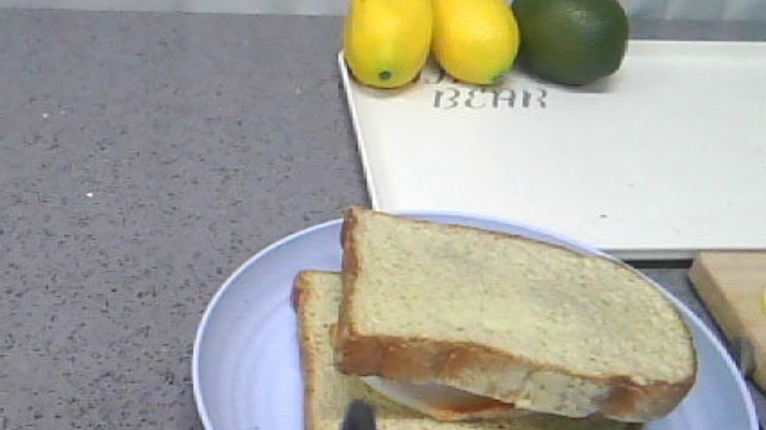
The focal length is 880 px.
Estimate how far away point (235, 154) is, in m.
0.55
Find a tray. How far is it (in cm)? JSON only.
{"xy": [664, 158], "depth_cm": 55.4}
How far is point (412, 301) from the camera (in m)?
0.34
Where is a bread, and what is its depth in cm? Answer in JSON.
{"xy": [530, 323], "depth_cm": 34.5}
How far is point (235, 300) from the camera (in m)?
0.40
